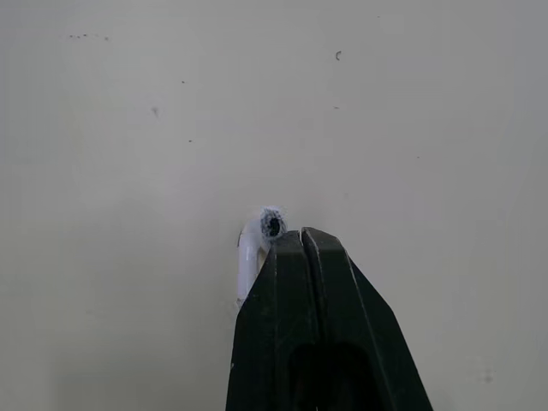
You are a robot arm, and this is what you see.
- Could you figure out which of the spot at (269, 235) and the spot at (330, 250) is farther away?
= spot at (269, 235)
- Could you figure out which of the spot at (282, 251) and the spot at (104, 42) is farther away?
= spot at (104, 42)
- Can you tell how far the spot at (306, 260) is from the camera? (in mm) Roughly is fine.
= 75
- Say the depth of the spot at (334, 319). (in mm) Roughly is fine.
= 61
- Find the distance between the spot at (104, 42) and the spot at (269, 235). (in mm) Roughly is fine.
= 92
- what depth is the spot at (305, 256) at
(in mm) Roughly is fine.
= 76
